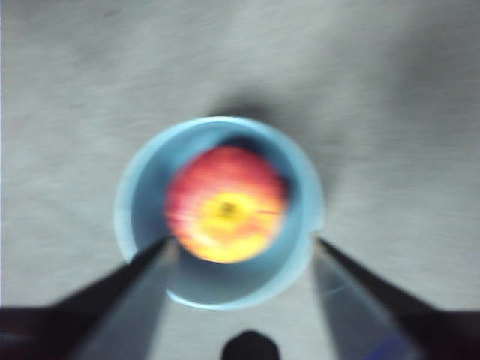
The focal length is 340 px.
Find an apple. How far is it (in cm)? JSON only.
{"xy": [226, 202], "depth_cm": 19.8}
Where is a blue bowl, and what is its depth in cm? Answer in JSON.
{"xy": [202, 284], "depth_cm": 22.7}
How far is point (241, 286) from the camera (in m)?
0.225
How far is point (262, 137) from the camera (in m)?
0.218
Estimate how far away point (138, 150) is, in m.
0.260
